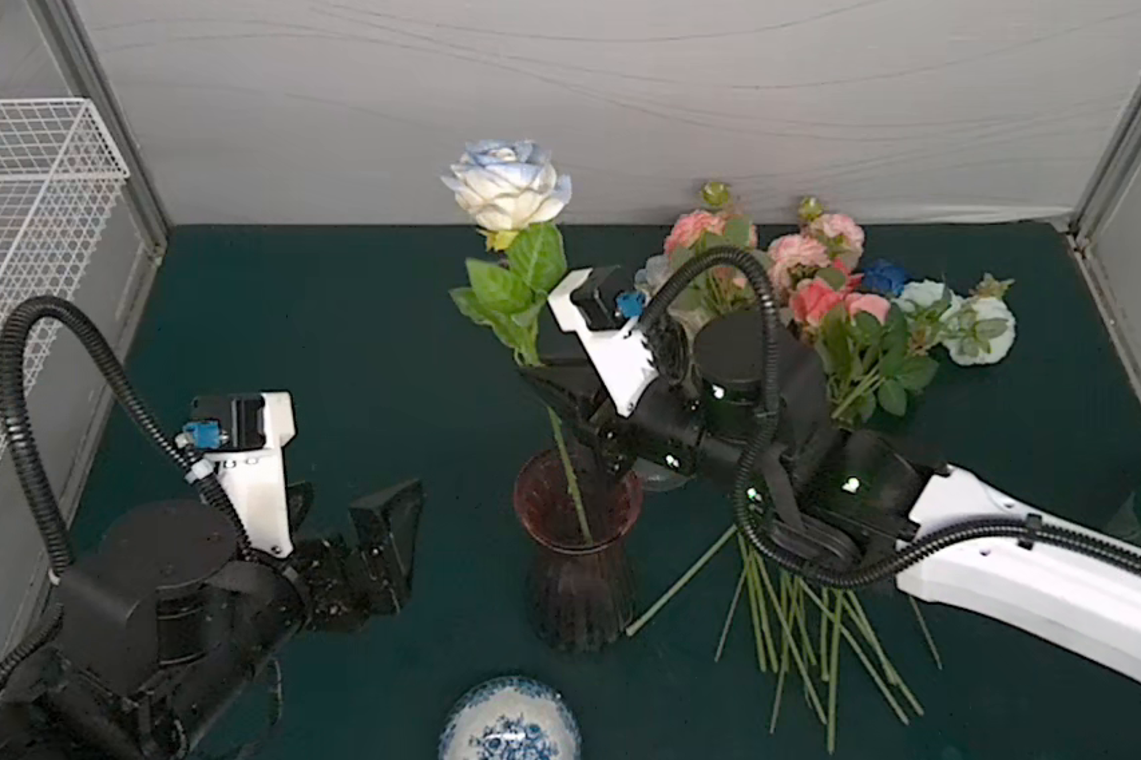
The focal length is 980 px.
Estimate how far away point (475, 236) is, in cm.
63.0
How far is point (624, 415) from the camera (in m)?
0.628
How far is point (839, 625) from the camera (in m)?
0.894
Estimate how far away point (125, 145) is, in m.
1.158
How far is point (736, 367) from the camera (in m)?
0.544
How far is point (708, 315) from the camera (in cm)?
106.8
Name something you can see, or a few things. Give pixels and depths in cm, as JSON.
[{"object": "blue white porcelain bowl", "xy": [508, 751], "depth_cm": 82.9}]
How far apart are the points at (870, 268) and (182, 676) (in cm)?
87.9
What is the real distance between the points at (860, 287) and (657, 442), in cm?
58.2
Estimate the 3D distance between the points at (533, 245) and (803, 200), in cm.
66.2
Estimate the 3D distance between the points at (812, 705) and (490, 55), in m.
0.743
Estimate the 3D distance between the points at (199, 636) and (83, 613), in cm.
5.0
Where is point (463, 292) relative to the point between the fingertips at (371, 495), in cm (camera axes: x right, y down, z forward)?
5.8, -13.5, 2.3
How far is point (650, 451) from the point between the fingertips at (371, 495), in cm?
18.7
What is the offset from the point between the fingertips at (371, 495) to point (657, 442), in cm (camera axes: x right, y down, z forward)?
18.7, -3.9, -2.6
